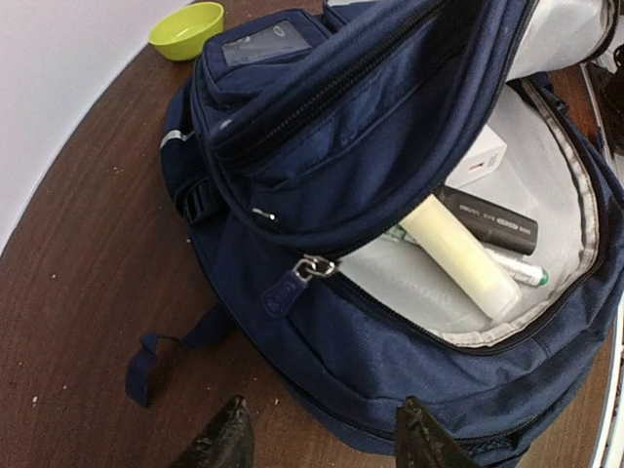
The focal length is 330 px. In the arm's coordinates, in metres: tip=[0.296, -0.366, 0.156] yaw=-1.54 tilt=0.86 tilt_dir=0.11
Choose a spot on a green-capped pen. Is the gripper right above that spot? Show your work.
Green-capped pen: pixel (522, 271)
Where the gripper would land: (332, 404)
Gap right in the image ≈ 0.107 m
Gap up in the image ≈ 0.063 m
Image right, in the arm's axes = (cos(yaw), sin(yaw)) = (cos(-1.54), sin(-1.54)) = (0.031, -1.000)
Image up, in the arm's axes = (-sin(yaw), cos(yaw)) = (1.000, 0.031)
Move = gap right × image right + gap up × image up = 0.107 × (0.031, -1.000) + 0.063 × (1.000, 0.031) = (0.066, -0.105) m
New position = tip + move = (0.296, -0.366) + (0.066, -0.105) = (0.362, -0.471) m
Length of the move = √(0.066² + (-0.105)²) = 0.124 m
Lined up (within 0.02 m)? 0.124 ≥ 0.02, so no
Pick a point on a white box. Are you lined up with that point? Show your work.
White box: pixel (478, 161)
Where the gripper would land: (332, 404)
Gap right in the image ≈ 0.092 m
Gap up in the image ≈ 0.133 m
Image right, in the arm's axes = (cos(yaw), sin(yaw)) = (cos(-1.54), sin(-1.54)) = (0.031, -1.000)
Image up, in the arm's axes = (-sin(yaw), cos(yaw)) = (1.000, 0.031)
Move = gap right × image right + gap up × image up = 0.092 × (0.031, -1.000) + 0.133 × (1.000, 0.031) = (0.136, -0.088) m
New position = tip + move = (0.296, -0.366) + (0.136, -0.088) = (0.432, -0.454) m
Length of the move = √(0.136² + (-0.088)²) = 0.162 m
Lined up (within 0.02 m)? 0.162 ≥ 0.02, so no
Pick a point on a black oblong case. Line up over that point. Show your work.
Black oblong case: pixel (487, 219)
Where the gripper would land: (332, 404)
Gap right in the image ≈ 0.090 m
Gap up in the image ≈ 0.093 m
Image right, in the arm's axes = (cos(yaw), sin(yaw)) = (cos(-1.54), sin(-1.54)) = (0.031, -1.000)
Image up, in the arm's axes = (-sin(yaw), cos(yaw)) = (1.000, 0.031)
Move = gap right × image right + gap up × image up = 0.090 × (0.031, -1.000) + 0.093 × (1.000, 0.031) = (0.096, -0.087) m
New position = tip + move = (0.296, -0.366) + (0.096, -0.087) = (0.392, -0.453) m
Length of the move = √(0.096² + (-0.087)²) = 0.130 m
Already lined up (within 0.02 m)? 0.130 ≥ 0.02, so no
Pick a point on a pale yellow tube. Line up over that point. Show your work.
Pale yellow tube: pixel (458, 258)
Where the gripper would land: (332, 404)
Gap right in the image ≈ 0.065 m
Gap up in the image ≈ 0.068 m
Image right, in the arm's axes = (cos(yaw), sin(yaw)) = (cos(-1.54), sin(-1.54)) = (0.031, -1.000)
Image up, in the arm's axes = (-sin(yaw), cos(yaw)) = (1.000, 0.031)
Move = gap right × image right + gap up × image up = 0.065 × (0.031, -1.000) + 0.068 × (1.000, 0.031) = (0.070, -0.063) m
New position = tip + move = (0.296, -0.366) + (0.070, -0.063) = (0.366, -0.429) m
Length of the move = √(0.070² + (-0.063)²) = 0.094 m
Already lined up (within 0.02 m)? 0.094 ≥ 0.02, so no
